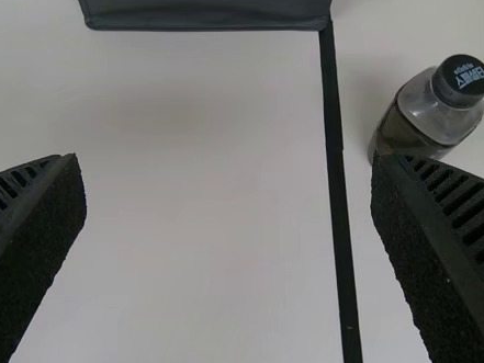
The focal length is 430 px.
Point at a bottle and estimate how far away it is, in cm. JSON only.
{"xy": [431, 110], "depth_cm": 34.2}
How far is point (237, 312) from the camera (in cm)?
39.7
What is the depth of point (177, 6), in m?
0.492
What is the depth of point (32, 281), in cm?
8.7
